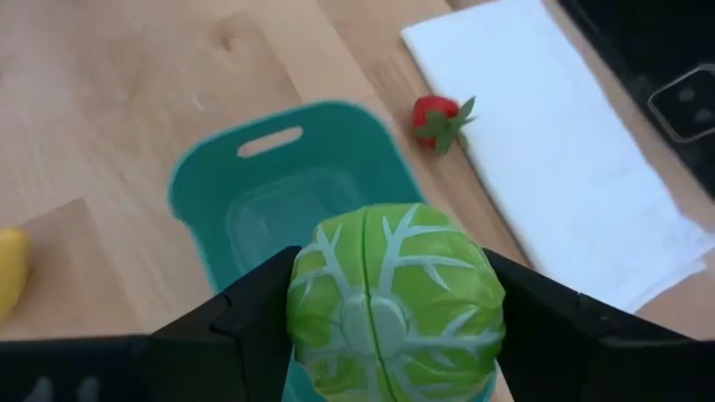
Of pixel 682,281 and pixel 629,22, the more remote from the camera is pixel 629,22.
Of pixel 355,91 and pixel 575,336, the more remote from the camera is pixel 355,91.
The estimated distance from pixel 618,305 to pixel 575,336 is 18.9 cm.
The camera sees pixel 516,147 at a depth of 23.6 cm.
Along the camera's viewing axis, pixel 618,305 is 21.2 cm out.
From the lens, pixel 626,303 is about 21.3 cm away.
